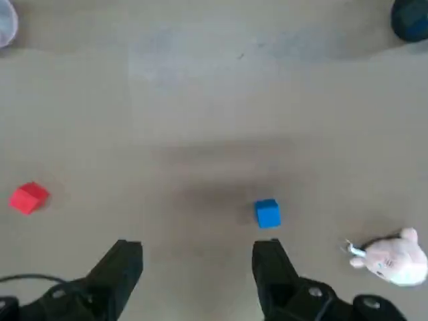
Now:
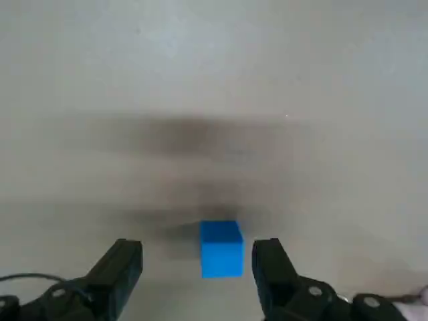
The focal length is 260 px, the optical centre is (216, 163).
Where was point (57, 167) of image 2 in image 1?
[183, 181]
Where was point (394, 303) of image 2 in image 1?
[380, 240]
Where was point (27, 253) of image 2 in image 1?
[170, 227]
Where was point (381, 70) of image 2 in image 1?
[337, 109]
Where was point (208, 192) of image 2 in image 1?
[257, 185]
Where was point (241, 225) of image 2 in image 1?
[277, 200]
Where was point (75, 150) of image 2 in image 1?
[191, 172]
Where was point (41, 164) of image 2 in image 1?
[176, 181]
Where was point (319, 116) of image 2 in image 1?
[308, 137]
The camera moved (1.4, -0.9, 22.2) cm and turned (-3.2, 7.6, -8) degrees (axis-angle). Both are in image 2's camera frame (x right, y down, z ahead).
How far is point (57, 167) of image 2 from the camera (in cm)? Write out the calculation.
In image 1: (183, 181)
Lens distortion: small
Without the rotation = (183, 181) rotated by (3.2, -7.6, 8) degrees = (146, 159)
Shift in x = 146 − 57 = 89 px
Pixels from centre = 146 − 216 = -70 px
Depth = (focal length × move right − pixels from centre × move ahead) ÷ shift = (260 × 1.4 − (-70) × 22.2) ÷ 89 = (364 − (-1554)) ÷ 89 = 1918 ÷ 89 = 21.6 cm
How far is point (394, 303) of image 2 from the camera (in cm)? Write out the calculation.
In image 1: (380, 240)
Lens distortion: small
Without the rotation = (380, 240) rotated by (3.2, -7.6, 8) degrees = (323, 238)
Shift in x = 323 − 394 = -71 px
Pixels from centre = 323 − 216 = 107 px
Depth = (focal length × move right − pixels from centre × move ahead) ÷ shift = (260 × 1.4 − 107 × 22.2) ÷ (-71) = (364 − 2375.4) ÷ (-71) = -2011.4 ÷ (-71) = 28.3 cm
